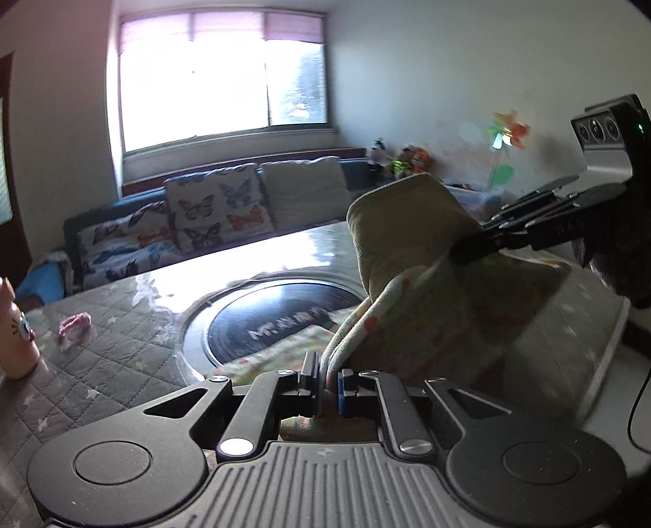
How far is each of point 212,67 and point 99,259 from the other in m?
2.011

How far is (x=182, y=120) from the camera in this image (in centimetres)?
231.9

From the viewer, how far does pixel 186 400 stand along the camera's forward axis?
0.251 feet

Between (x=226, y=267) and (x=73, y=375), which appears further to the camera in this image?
(x=226, y=267)

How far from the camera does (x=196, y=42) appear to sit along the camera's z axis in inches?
81.83

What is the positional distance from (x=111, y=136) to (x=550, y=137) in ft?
8.688

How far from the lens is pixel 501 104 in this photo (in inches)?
57.58

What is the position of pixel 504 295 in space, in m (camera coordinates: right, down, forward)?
(0.146, 0.023, 0.220)

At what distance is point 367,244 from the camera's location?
0.663 feet

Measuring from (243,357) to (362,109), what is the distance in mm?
2740

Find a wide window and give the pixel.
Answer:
(224,78)

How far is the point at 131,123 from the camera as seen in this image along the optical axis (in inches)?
81.61

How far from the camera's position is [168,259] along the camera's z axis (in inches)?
59.74

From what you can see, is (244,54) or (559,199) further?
(244,54)

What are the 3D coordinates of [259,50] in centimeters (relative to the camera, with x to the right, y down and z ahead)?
(-64.0, -209.3, 240.6)

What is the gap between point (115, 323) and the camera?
0.409 metres

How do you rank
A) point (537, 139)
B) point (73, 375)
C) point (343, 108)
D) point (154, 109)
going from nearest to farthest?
point (73, 375) → point (537, 139) → point (154, 109) → point (343, 108)

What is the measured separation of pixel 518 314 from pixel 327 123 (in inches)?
125.88
